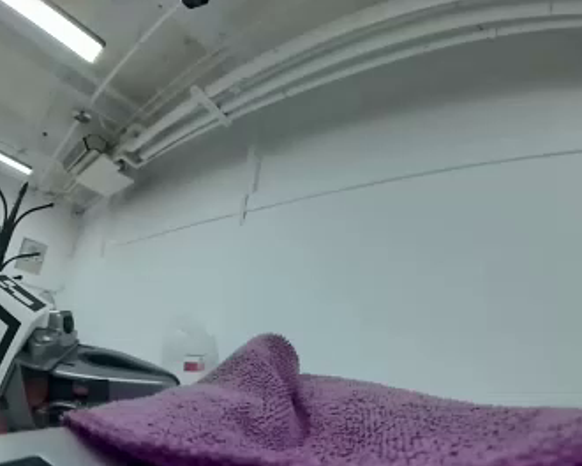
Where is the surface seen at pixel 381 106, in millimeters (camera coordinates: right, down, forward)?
(579, -821, 1592)

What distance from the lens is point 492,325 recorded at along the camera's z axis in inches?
33.74

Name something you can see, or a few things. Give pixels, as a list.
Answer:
- purple cloth (357, 440)

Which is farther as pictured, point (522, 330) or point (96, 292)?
point (96, 292)

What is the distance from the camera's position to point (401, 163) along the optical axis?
53.57 inches

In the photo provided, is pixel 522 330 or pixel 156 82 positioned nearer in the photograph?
pixel 522 330

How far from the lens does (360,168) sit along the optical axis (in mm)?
1488

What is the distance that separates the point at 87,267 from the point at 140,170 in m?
1.582

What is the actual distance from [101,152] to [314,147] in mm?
2339

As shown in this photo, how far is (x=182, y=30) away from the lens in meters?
1.854

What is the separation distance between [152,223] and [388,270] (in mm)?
2343

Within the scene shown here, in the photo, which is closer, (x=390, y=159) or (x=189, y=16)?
(x=390, y=159)

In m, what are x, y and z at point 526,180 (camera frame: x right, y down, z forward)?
(1.067, -0.251, 0.965)

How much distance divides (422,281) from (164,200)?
246.0cm

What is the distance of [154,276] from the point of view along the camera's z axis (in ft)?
7.256

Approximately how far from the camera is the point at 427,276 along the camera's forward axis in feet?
3.528

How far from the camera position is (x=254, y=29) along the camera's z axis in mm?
1771

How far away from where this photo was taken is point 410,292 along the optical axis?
3.588ft
